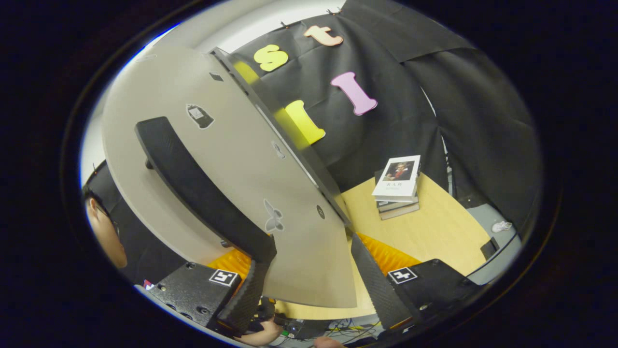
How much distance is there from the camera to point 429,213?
32.2 cm

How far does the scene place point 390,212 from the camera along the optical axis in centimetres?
40.4

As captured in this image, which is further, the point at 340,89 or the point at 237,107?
the point at 340,89

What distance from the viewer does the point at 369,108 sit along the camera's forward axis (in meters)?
0.652

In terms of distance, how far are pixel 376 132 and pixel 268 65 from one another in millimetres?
752

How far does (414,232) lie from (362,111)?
2.088 ft

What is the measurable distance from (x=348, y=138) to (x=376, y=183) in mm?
327

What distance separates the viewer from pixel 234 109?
20.3cm

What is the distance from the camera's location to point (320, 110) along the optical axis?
70.9 centimetres

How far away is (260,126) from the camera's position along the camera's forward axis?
264 mm

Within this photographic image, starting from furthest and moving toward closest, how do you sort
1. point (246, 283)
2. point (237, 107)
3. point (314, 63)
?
point (314, 63)
point (237, 107)
point (246, 283)

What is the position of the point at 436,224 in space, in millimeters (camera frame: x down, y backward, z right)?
(136, -278, 325)

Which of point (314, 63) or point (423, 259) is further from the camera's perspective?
point (314, 63)

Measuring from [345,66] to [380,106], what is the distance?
1.018 feet

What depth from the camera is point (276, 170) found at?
244mm

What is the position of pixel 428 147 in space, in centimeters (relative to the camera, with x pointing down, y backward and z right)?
(-18.8, -65.1, 65.2)

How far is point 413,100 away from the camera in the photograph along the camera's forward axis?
57.2 centimetres

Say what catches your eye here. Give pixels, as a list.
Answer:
- grey cabinet door (231, 159)
- person (103, 227)
